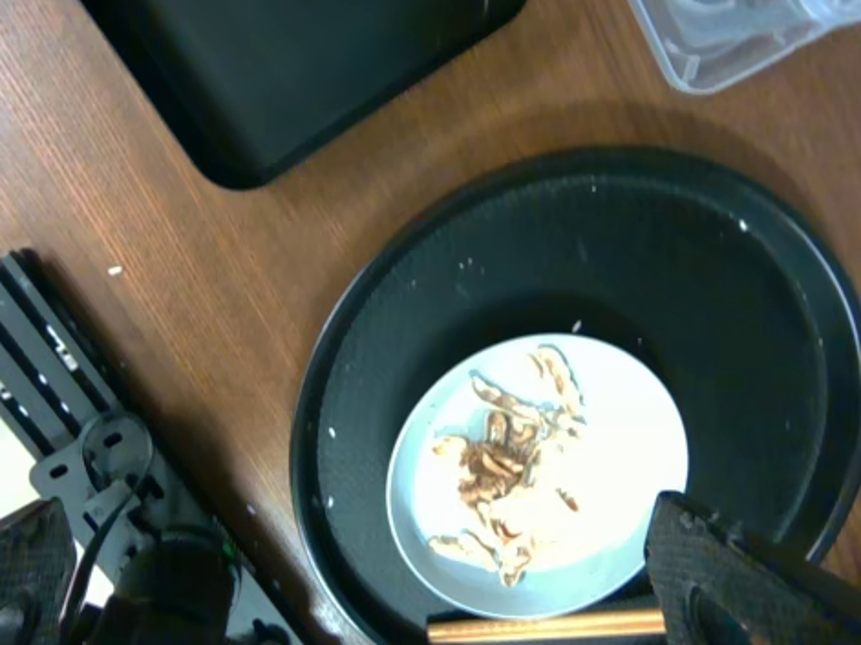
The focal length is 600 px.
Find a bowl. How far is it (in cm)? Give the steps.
Location: (626, 461)
Edge pixels: (463, 610), (602, 344)
Size in pixels = √((602 - 463)² + (610 - 344)²) = 300 px
True size ≈ 18.8 cm
Depth = focal length × true size / size in pixels = 600 × 18.8 / 300 = 37.6 cm
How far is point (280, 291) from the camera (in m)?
0.341
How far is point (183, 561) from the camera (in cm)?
30.2
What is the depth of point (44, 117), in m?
0.310
